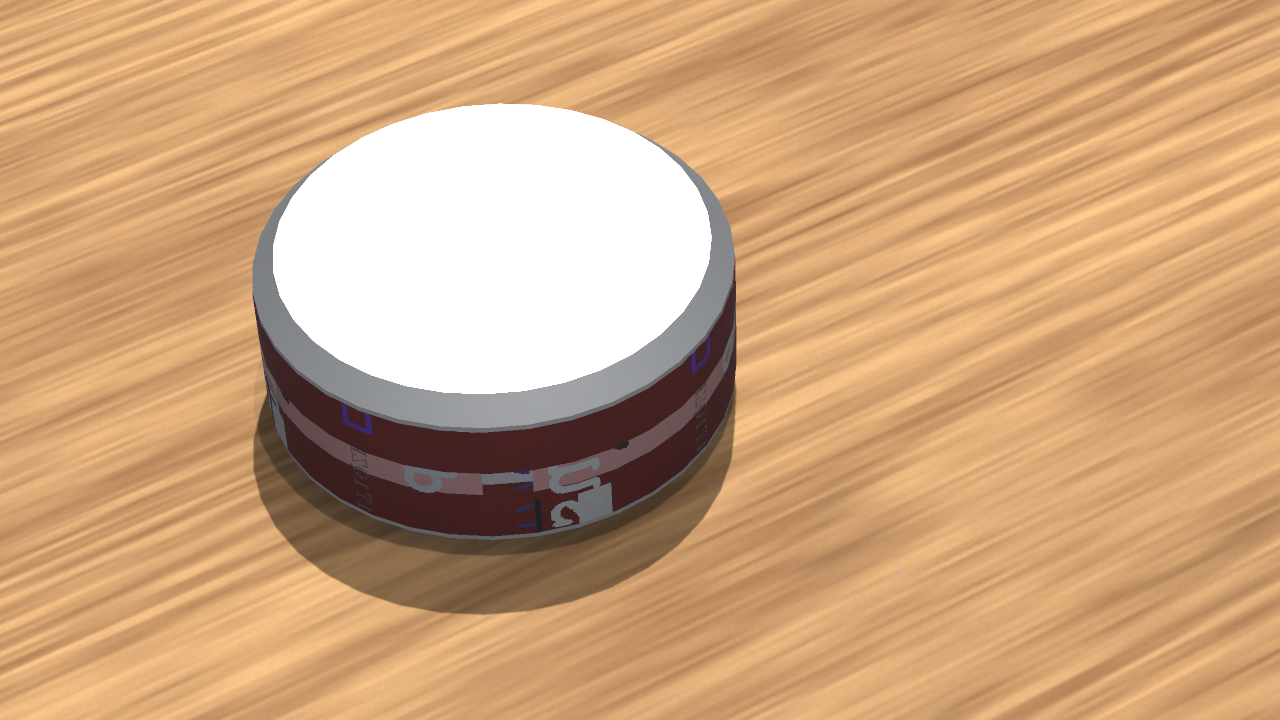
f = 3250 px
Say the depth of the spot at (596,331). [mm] 551mm
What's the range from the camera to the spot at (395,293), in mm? 559mm
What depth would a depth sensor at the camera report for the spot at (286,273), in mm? 564mm
